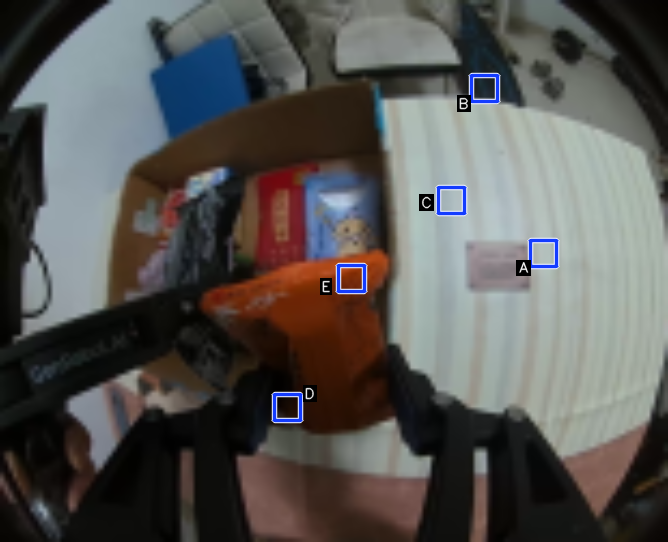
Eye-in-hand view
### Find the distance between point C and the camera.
24cm.

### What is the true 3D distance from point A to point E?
25cm.

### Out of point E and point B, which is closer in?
Point E.

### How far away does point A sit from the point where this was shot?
21cm.

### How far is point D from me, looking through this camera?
9cm.

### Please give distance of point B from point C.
111cm.

